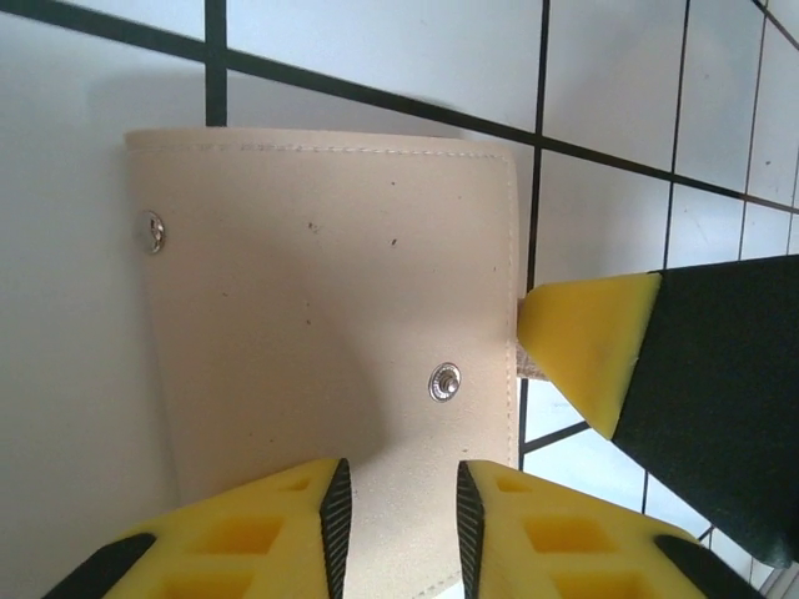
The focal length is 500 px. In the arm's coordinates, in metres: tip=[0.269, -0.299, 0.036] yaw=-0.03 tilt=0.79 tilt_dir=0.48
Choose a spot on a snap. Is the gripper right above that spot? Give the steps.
Snap: at (445, 382)
Spot straight below the gripper: (360, 458)
Offset right in the picture ≈ 0.024 m
Offset up in the picture ≈ 0.013 m
Picture right, in the arm's axes = (cos(yaw), sin(yaw)) = (cos(-0.03), sin(-0.03)) = (1.000, -0.030)
Picture up, in the arm's axes = (-sin(yaw), cos(yaw)) = (0.030, 1.000)
Move = offset right × picture right + offset up × picture up = 0.024 × (1.000, -0.030) + 0.013 × (0.030, 1.000) = (0.024, 0.012) m
Target = tip + move = (0.269, -0.299) + (0.024, 0.012) = (0.293, -0.287) m
Length of the move = √(0.024² + 0.012²) = 0.027 m
Lined up (within 0.02 m)? 0.027 ≥ 0.02, so no
